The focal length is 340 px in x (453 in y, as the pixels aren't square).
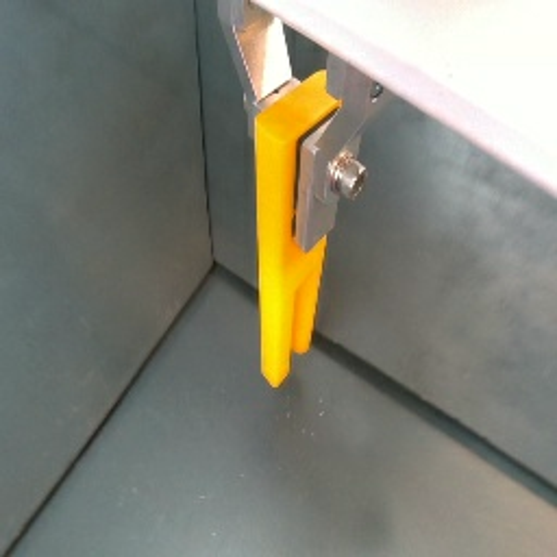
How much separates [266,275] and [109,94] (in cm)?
18.5

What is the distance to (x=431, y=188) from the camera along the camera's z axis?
238 mm

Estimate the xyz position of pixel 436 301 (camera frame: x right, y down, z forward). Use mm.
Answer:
(116, 11, 240)

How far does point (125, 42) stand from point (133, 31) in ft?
0.037

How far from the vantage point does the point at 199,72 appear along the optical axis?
1.031 feet

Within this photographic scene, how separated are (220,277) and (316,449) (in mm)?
141

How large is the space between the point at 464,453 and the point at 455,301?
8.1 centimetres

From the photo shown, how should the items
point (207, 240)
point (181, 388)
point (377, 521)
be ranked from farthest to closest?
point (207, 240)
point (181, 388)
point (377, 521)

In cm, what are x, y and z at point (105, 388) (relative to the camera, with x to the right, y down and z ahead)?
(-12.2, 5.9, 24.8)

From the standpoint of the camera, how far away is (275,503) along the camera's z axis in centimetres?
22.5

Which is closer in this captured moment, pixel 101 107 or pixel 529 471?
pixel 529 471

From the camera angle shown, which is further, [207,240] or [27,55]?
[207,240]

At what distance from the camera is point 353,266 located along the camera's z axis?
0.860ft

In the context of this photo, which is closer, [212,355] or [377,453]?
[377,453]

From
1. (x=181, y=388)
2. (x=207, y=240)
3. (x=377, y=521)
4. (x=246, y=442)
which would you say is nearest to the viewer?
(x=377, y=521)

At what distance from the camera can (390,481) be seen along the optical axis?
22.9 centimetres

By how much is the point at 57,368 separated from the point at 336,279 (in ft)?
0.672

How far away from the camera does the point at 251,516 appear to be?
22.2cm

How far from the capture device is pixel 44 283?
228 millimetres

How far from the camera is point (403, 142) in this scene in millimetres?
245

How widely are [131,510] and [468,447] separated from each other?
235 mm

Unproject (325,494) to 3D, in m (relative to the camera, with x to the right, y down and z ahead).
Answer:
(0.036, 0.107, 0.227)

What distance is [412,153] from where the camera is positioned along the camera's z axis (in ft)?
0.797
